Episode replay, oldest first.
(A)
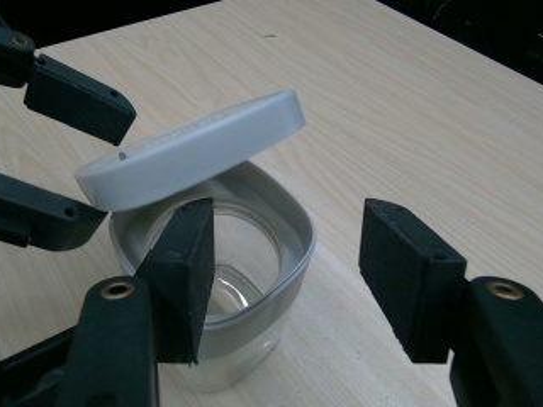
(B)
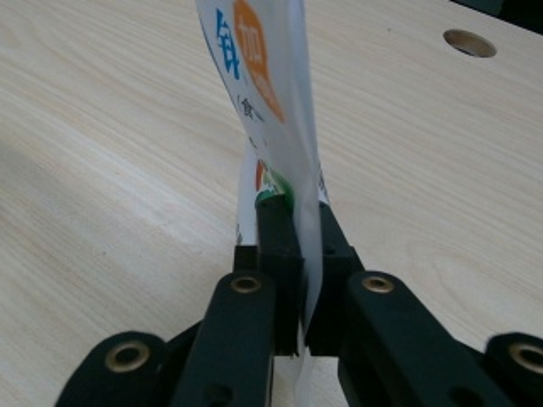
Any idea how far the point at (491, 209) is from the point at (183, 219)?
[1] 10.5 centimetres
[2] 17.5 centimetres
2
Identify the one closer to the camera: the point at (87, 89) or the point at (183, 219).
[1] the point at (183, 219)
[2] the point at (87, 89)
1
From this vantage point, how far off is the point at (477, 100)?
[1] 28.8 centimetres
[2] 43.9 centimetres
1
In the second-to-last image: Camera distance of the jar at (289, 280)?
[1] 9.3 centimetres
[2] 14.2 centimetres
2
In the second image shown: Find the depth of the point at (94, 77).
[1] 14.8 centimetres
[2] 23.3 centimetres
2
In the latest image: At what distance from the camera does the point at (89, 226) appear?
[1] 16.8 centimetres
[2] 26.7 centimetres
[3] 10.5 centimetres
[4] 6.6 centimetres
1
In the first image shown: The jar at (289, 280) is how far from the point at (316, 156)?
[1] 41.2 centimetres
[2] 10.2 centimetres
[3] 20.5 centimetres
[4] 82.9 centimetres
3
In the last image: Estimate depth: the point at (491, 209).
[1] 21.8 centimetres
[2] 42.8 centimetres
1
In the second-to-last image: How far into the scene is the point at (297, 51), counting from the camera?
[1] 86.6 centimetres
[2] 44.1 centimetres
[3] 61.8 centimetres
2
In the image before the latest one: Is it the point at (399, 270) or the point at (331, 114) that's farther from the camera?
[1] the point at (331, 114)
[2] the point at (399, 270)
1
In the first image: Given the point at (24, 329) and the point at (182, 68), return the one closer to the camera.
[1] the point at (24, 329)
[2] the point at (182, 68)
1
